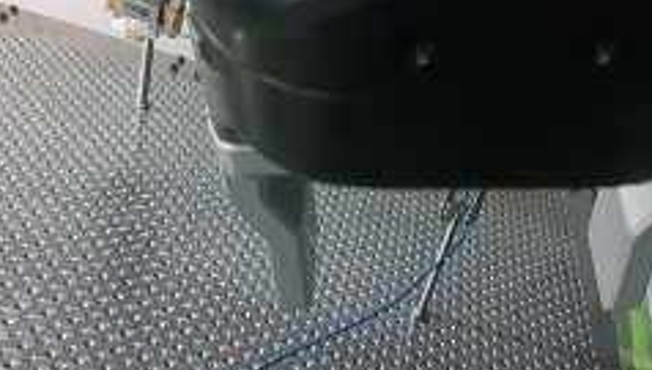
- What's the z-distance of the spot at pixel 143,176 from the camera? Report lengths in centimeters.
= 84.3
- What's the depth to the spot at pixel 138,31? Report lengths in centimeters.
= 89.3
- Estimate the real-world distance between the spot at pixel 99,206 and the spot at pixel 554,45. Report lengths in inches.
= 28.9
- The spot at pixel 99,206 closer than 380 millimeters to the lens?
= Nope
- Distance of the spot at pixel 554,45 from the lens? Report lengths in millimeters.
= 83
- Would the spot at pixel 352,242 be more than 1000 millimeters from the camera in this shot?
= Nope
